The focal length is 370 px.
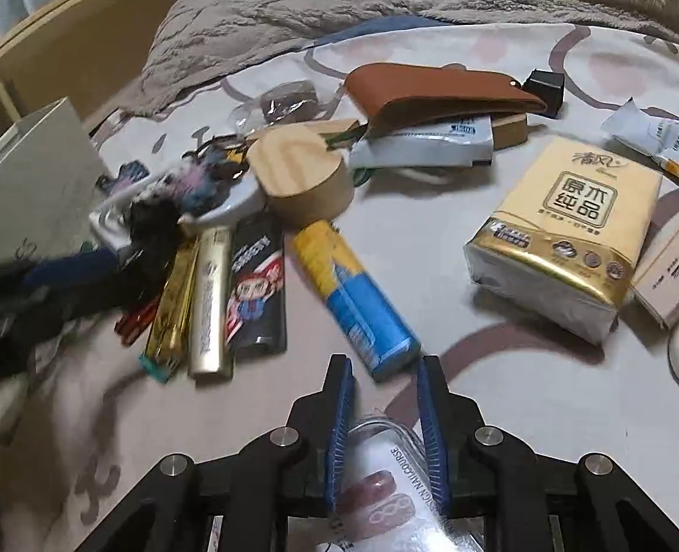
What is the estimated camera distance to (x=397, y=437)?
9.7cm

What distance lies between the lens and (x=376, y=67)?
0.173 meters

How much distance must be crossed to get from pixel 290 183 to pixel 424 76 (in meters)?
0.089

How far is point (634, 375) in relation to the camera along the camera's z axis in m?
0.083

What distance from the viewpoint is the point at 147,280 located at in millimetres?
181

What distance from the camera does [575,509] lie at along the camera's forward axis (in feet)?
0.172

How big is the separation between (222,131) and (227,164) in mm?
125

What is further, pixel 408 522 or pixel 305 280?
pixel 305 280

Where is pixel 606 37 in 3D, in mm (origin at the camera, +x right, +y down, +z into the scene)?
(195, -186, 178)

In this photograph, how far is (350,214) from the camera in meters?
0.176

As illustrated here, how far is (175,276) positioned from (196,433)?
0.082 meters

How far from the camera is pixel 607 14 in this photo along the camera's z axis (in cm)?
19.3

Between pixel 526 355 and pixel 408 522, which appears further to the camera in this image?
pixel 526 355

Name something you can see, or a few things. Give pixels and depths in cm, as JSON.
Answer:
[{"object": "yellow-and-blue tube", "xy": [353, 298], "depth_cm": 13.2}, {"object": "brown leather case", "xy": [442, 96], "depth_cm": 15.4}, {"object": "tissue pack", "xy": [566, 236], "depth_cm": 9.6}]

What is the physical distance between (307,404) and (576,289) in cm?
8.2

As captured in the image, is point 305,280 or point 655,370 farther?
point 305,280

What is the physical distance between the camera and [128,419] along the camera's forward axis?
0.142m

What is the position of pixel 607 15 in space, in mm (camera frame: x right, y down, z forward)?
(221, -230, 192)
